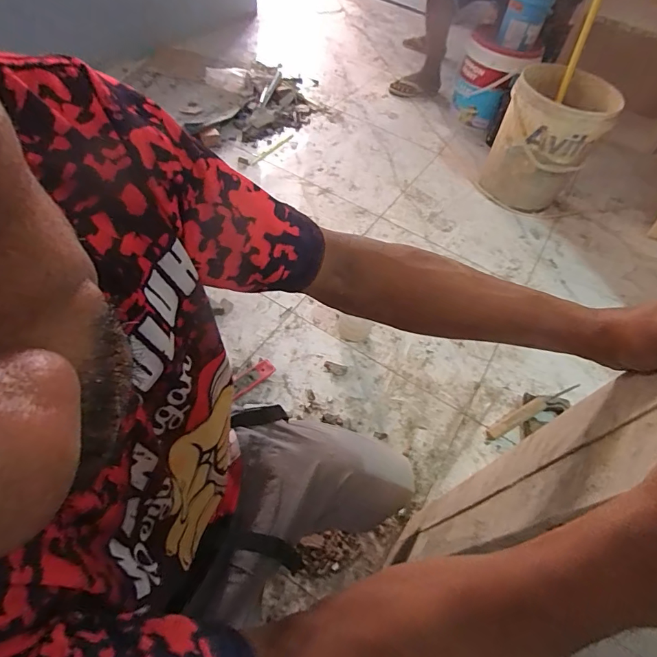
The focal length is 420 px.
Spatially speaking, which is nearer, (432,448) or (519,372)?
(432,448)

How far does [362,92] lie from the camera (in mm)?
1816

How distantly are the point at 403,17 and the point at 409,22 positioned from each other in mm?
55

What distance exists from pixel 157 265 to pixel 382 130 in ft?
5.29

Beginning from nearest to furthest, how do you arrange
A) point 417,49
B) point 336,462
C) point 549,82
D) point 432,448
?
1. point 336,462
2. point 432,448
3. point 549,82
4. point 417,49

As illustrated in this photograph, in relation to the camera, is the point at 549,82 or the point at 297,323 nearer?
the point at 297,323

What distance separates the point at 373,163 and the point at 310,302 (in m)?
0.67

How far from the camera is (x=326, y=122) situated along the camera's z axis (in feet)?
5.41

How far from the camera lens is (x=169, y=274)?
0.962 ft

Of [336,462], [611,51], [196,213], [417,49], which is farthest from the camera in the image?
[417,49]

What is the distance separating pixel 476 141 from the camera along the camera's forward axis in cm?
170.4

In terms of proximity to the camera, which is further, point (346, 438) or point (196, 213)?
point (346, 438)

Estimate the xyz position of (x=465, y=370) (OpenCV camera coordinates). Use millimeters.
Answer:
(346, 105, 1068)

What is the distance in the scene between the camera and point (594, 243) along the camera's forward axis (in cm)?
142.5

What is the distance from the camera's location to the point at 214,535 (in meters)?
0.50

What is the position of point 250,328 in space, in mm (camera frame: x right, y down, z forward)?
(-196, -1, 1065)

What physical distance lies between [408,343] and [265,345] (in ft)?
1.20

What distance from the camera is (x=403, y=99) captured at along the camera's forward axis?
5.891 ft

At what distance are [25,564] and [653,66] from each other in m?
2.29

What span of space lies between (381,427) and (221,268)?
696 millimetres

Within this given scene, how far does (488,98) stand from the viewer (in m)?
1.63

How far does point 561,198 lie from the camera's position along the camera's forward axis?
1.55 metres

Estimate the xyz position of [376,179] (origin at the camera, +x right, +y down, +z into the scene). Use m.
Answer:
(0.165, -0.517, 1.465)
